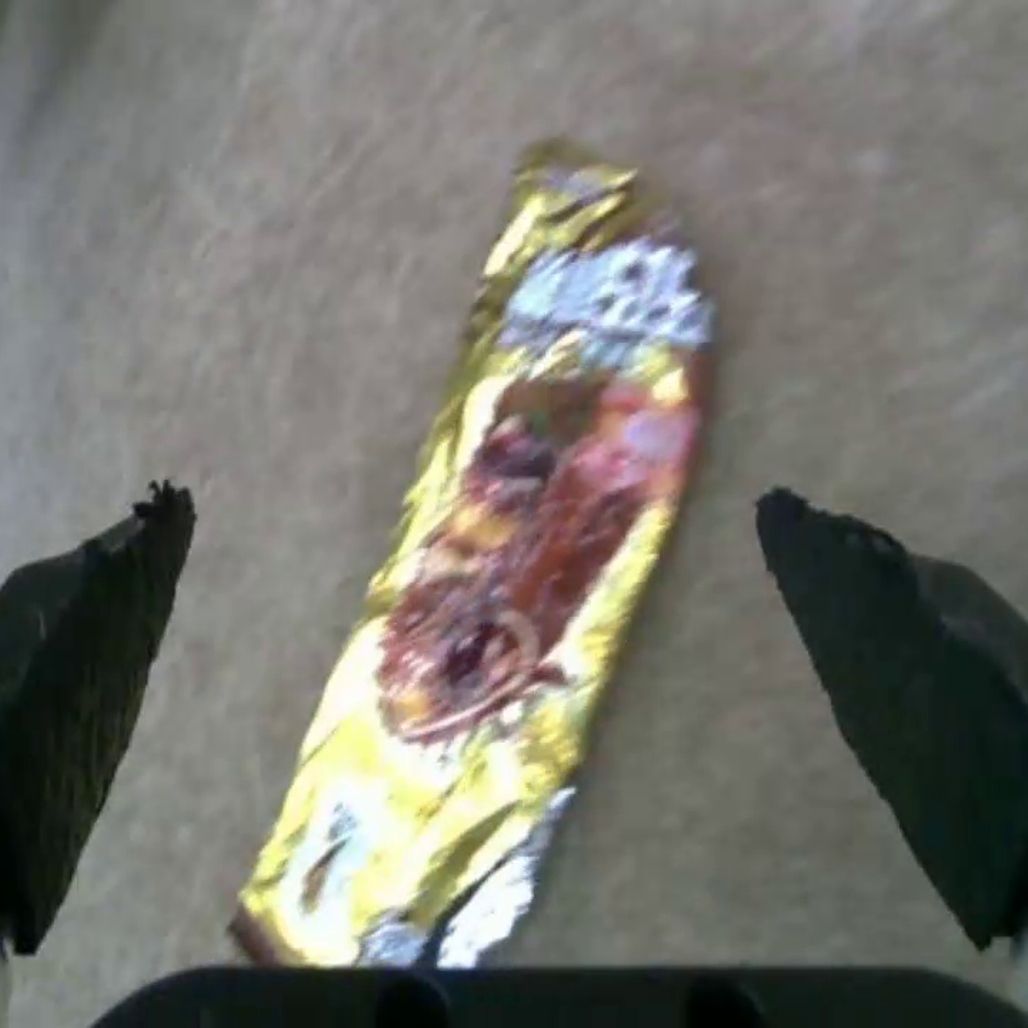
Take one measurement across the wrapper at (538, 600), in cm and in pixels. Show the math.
True span ≈ 7.0 cm
Endpoints: (394, 545), (624, 633)
Apparent span = √((624 - 394)² + (633 - 545)²) = 246 px
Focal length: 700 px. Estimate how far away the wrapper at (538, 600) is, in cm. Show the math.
Depth = focal length × true span / apparent span = 700 × 7.0 / 246 = 19.9 cm
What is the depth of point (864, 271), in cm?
18.0
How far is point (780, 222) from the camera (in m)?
0.192
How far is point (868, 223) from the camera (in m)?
0.181
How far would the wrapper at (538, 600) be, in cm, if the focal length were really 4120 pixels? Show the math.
Depth = focal length × true span / apparent span = 4120 × 7.0 / 246 = 117.2 cm
